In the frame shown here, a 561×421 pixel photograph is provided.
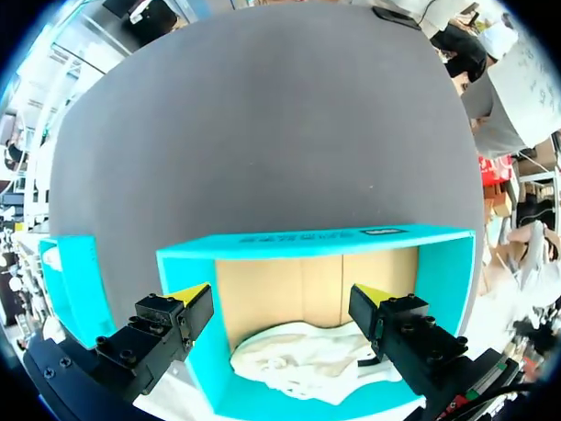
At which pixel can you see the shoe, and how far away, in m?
(308, 359), 0.211 m

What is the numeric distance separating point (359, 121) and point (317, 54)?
0.180m

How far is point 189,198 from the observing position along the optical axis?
0.321m

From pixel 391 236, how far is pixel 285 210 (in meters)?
0.168

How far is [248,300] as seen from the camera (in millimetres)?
303

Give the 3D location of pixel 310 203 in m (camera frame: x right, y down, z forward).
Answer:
(0.047, -0.011, 0.301)

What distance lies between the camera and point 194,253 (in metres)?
0.171

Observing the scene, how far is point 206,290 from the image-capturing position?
0.101 m

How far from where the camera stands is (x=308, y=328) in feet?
0.899

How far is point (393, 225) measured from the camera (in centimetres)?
28.1

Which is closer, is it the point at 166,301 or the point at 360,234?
the point at 166,301

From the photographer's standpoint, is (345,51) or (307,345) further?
(345,51)

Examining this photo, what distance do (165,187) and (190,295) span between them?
1.008ft

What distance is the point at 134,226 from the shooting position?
13.17 inches

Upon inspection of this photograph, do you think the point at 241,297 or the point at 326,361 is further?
the point at 241,297

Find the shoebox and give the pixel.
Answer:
(313, 244)

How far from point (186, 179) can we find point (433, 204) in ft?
1.505

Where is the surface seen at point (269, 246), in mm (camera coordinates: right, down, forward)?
(-10, 34, 180)

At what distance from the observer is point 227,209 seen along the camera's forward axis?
31.4 centimetres
